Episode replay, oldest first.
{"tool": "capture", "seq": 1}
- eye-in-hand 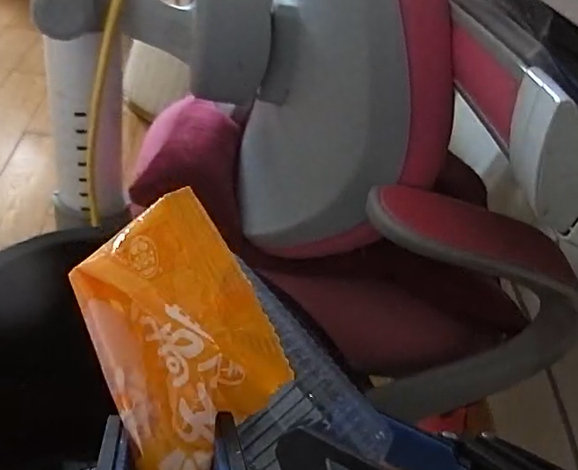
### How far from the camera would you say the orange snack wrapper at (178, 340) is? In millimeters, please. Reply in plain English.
About 114 mm.

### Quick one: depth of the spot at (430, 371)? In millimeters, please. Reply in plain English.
Depth: 441 mm.

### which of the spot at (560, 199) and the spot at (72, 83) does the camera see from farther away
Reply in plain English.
The spot at (72, 83), it's more distant.

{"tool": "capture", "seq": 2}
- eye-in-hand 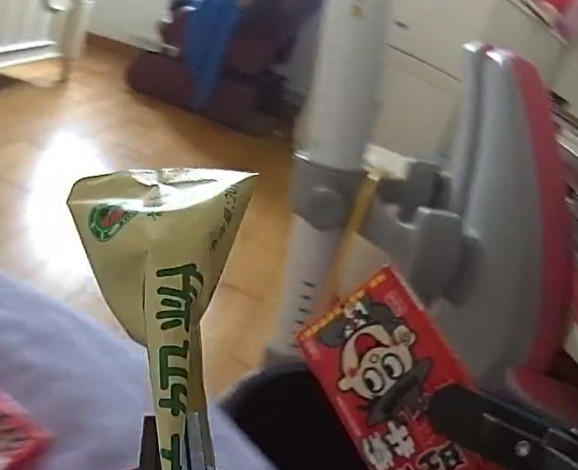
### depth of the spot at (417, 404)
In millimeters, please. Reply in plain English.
187 mm.

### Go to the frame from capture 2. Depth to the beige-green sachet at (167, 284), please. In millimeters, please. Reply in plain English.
Estimated at 109 mm.

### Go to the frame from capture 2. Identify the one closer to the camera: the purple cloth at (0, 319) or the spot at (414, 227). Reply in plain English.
The purple cloth at (0, 319) is closer to the camera.

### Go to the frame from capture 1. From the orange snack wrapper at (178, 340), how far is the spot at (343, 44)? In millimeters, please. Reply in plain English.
roughly 253 mm

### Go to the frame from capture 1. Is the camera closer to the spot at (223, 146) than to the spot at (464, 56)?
No

